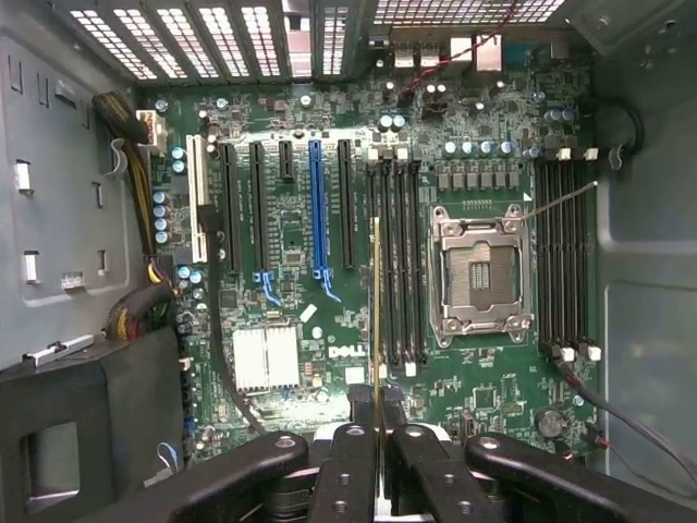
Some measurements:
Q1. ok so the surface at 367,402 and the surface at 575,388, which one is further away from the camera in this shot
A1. the surface at 575,388

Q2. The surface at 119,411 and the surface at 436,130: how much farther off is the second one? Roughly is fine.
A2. about 11 centimeters

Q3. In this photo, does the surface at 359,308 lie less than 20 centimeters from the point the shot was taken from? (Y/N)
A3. N

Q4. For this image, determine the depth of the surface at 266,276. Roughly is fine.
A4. about 29 centimeters

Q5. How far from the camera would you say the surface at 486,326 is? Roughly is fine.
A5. about 31 centimeters

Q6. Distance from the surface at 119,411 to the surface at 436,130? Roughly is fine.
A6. about 26 centimeters

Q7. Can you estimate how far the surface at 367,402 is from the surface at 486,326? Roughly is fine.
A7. about 20 centimeters

